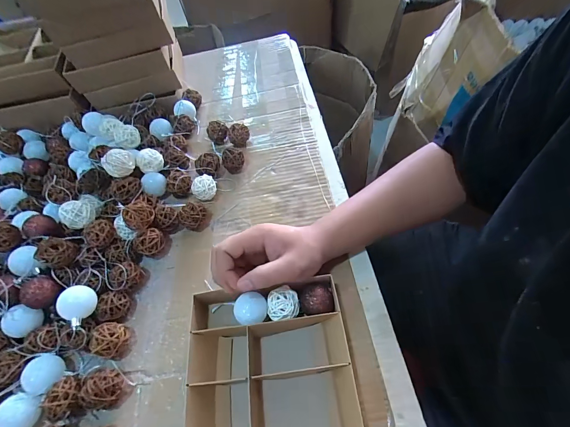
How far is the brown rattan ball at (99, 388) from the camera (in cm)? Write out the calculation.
Opposite edges: (80, 388), (124, 388)
Real size ≈ 4.8 cm
Size in pixels = 124 - 80 = 44 px
Focal length ≈ 300 px
Distance from the camera = focal length · real size / size in pixels = 300 · 4.8 / 44 = 32.7 cm
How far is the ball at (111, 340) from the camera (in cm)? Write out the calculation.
Opposite edges: (89, 339), (134, 339)
Real size ≈ 5.3 cm
Size in pixels = 134 - 89 = 45 px
Distance from the camera = focal length · real size / size in pixels = 300 · 5.3 / 45 = 35.3 cm
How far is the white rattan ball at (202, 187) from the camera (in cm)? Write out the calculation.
Opposite edges: (203, 174), (203, 201)
Real size ≈ 4.1 cm
Size in pixels = 201 - 174 = 27 px
Distance from the camera = focal length · real size / size in pixels = 300 · 4.1 / 27 = 45.6 cm
